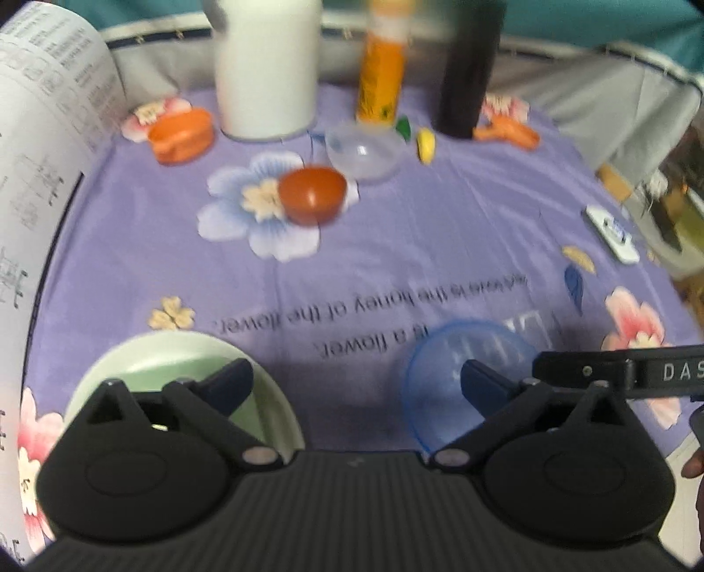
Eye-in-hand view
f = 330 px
Q1. Depth reading at the dark cylinder at (x=467, y=66) in centimetres? Reply in plain English.
A1. The range from the camera to the dark cylinder at (x=467, y=66) is 35.7 centimetres.

Q2. Tell me by how much the orange bowl at (x=313, y=194) is farther from the camera than the white plate at (x=185, y=348). In centimetres, please. Reply in plain English.
A2. In this image, the orange bowl at (x=313, y=194) is behind the white plate at (x=185, y=348) by roughly 10.7 centimetres.

Q3. Has point (x=427, y=159) got more than 67 centimetres of space between it and the camera?
A3. Nope

Q4. what depth is the white jug at (x=264, y=66) at
In centimetres, please. Reply in plain English.
A4. Looking through the camera, the white jug at (x=264, y=66) is about 32.0 centimetres away.

Q5. What distance is the orange bottle at (x=381, y=75) from the camera at in centimetres? Reply in plain English.
A5. Measured from the camera, the orange bottle at (x=381, y=75) is 35.0 centimetres away.

Q6. how about point (x=86, y=264), is it farther than 10 centimetres from the camera
A6. Yep

Q7. Given 50 centimetres, is point (x=224, y=49) nearer the camera than that?
A7. Yep

Q8. is the camera less than 20 centimetres away from point (x=375, y=155)
A8. Nope

